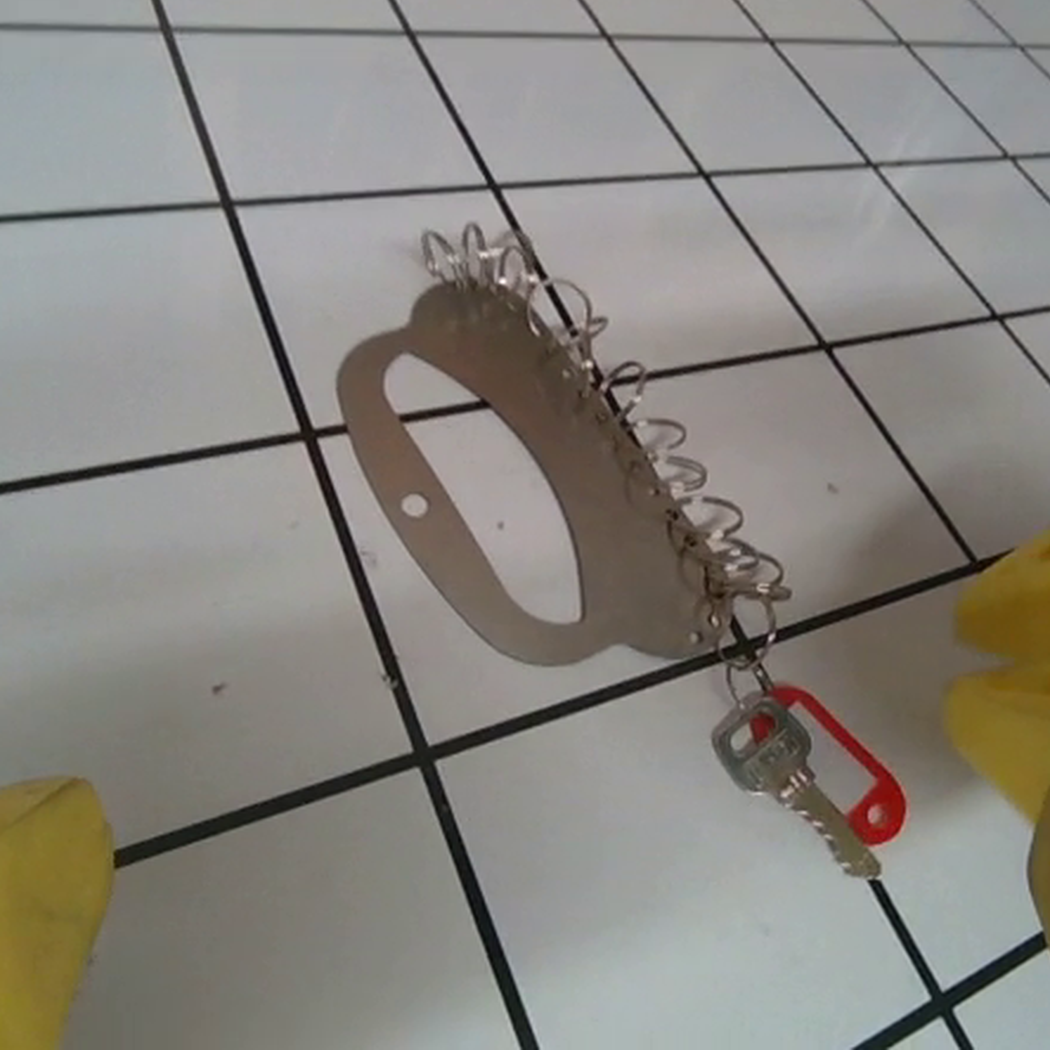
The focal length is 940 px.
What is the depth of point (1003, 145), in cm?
49.6
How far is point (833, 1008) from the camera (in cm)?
22.1
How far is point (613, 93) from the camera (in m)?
0.42
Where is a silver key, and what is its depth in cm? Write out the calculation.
Pixel: (767, 765)
Edge pixels: (730, 714), (878, 863)
Span in the image = √((878 - 730)² + (863 - 714)²) = 210 px
Real span ≈ 5.3 cm
Distance from the camera = focal length · real span / span in the image = 940 · 5.3 / 210 = 23.7 cm
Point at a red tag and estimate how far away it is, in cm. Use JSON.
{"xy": [878, 814], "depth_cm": 25.2}
